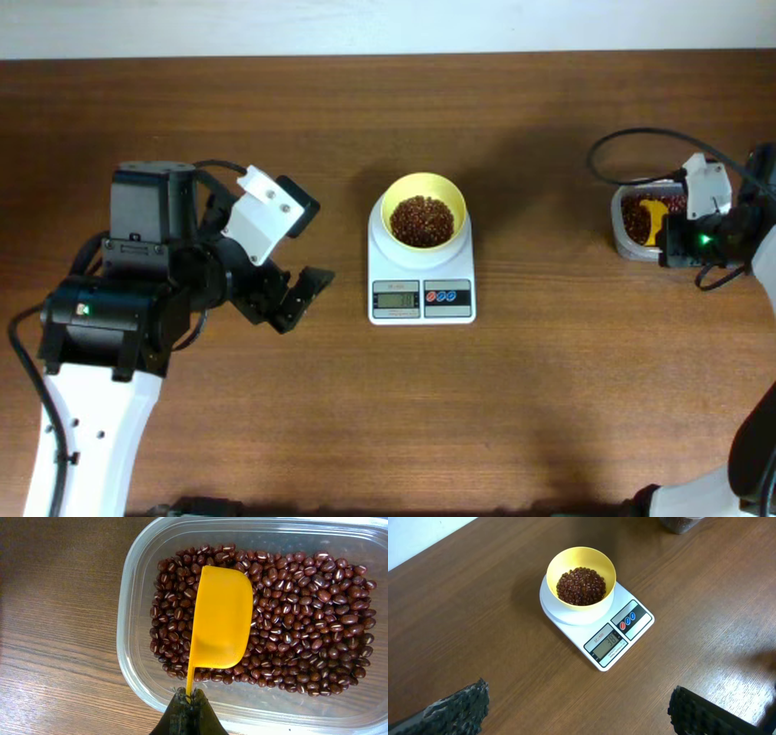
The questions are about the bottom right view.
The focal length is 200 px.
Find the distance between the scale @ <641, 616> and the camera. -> About 38.8 centimeters
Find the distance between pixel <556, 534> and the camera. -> About 47.8 centimeters
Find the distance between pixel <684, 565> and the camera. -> About 45.2 centimeters
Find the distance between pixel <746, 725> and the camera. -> About 6.1 centimeters
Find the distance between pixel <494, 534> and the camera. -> About 47.7 centimeters
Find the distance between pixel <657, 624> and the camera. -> About 40.2 centimeters
